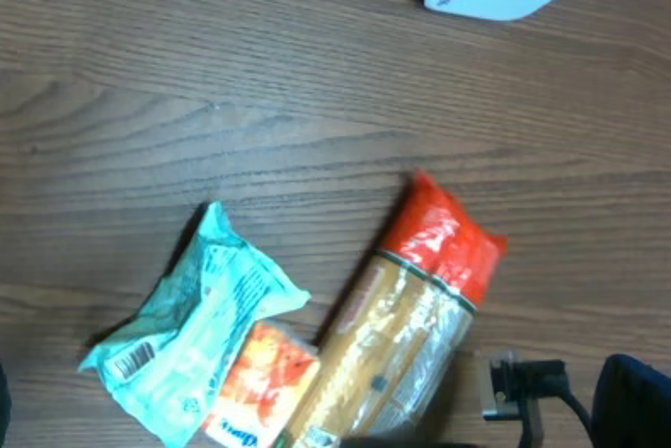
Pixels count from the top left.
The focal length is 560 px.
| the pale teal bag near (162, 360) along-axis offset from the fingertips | 17.4 centimetres |
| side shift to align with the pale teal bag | left: 7.5 centimetres |
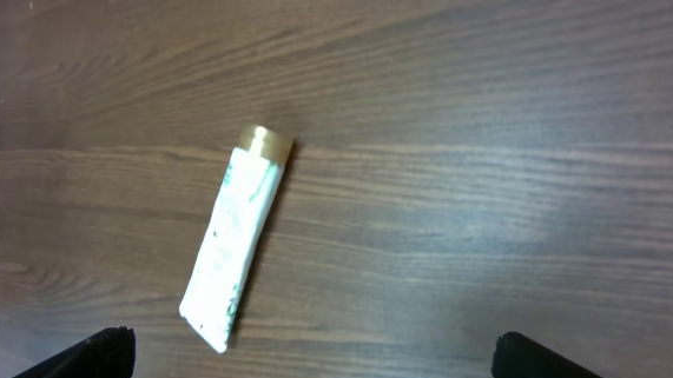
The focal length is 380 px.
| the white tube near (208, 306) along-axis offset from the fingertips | 22.9 centimetres |
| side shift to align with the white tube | left: 10.5 centimetres |
